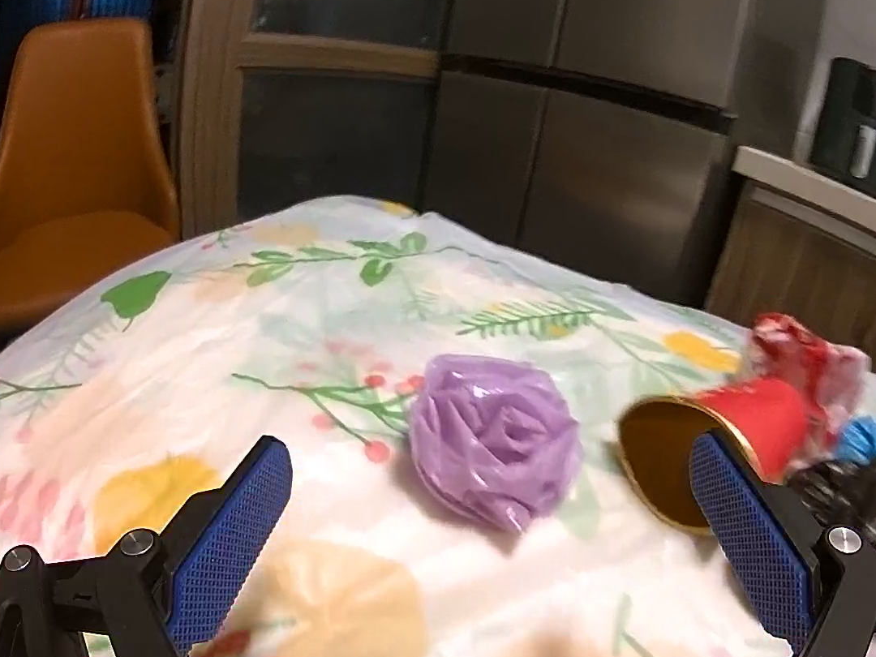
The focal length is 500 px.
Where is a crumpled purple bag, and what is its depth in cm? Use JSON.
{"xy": [490, 444], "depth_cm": 17.8}
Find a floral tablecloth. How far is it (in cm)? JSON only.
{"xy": [303, 599], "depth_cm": 13.2}
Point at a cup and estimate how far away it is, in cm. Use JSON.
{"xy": [770, 419], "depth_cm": 19.3}
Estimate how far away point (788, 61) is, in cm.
83.9
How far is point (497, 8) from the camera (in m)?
0.93
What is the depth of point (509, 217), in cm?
104.0
